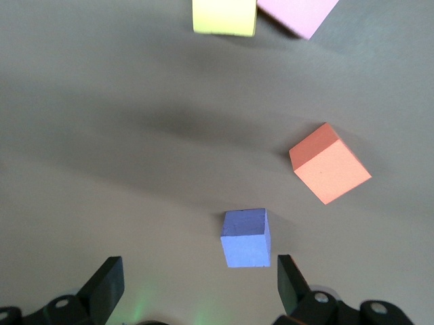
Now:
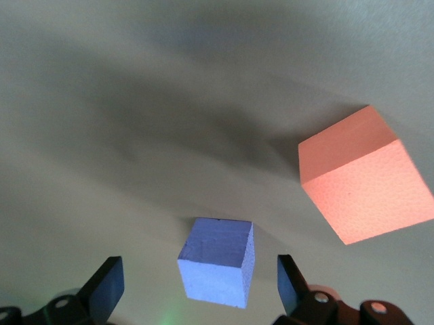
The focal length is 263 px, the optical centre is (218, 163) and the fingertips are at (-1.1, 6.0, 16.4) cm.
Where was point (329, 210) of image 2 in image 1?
[312, 184]
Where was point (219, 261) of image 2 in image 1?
[249, 233]
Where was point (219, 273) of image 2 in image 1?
[249, 241]
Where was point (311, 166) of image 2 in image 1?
[298, 160]
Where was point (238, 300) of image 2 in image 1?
[264, 261]
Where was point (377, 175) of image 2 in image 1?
[333, 159]
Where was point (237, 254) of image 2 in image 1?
[259, 227]
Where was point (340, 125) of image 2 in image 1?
[311, 135]
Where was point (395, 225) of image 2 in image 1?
[348, 187]
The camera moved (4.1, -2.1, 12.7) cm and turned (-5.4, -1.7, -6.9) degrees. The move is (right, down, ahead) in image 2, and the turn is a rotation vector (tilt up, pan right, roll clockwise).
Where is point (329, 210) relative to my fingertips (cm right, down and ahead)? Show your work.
Same point in image 1: (312, 184)
Lens distortion: small
With the camera's turn undone = (312, 184) rotated by (5.4, 1.7, 6.9) degrees = (319, 171)
Parallax in y = 171 - 210 = -39 px
Pixels from centre = 171 - 163 = 8 px
Depth = (focal length · move down - pixels from centre · move ahead) / parallax = (263 · (-2.1) - 8 · 12.7) / (-39) = (-552.3 - 101.6) / (-39) = -653.9 / (-39) = 16.8 cm
Right of the camera = (x - centre x) · depth / focal length = (329 - 218) · 16.8 / 263 = 7.1 cm
Down from the camera = (y - centre y) · depth / focal length = (210 - 163) · 16.8 / 263 = 3.0 cm
From the fingertips = (right, down, depth) - fingertips = (7.1, 3.0, 16.8) - (-1.1, 6.0, 16.4) = (8.2, -3.0, 0.4) cm
Between the fingers? no
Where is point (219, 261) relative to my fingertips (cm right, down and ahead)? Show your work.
Same point in image 1: (249, 233)
Lens distortion: small
With the camera's turn undone = (249, 233) rotated by (5.4, 1.7, 6.9) degrees = (249, 211)
Parallax in y = 211 - 261 = -50 px
Pixels from centre = 211 - 163 = 48 px
Depth = (focal length · move down - pixels from centre · move ahead) / parallax = (263 · (-2.1) - 48 · 12.7) / (-50) = (-552.3 - 609.6) / (-50) = -1161.9 / (-50) = 23.2 cm
Right of the camera = (x - centre x) · depth / focal length = (219 - 218) · 23.2 / 263 = 0.1 cm
Down from the camera = (y - centre y) · depth / focal length = (261 - 163) · 23.2 / 263 = 8.6 cm
From the fingertips = (right, down, depth) - fingertips = (0.1, 8.6, 23.2) - (-1.1, 6.0, 16.4) = (1.2, 2.6, 6.8) cm
Between the fingers? no
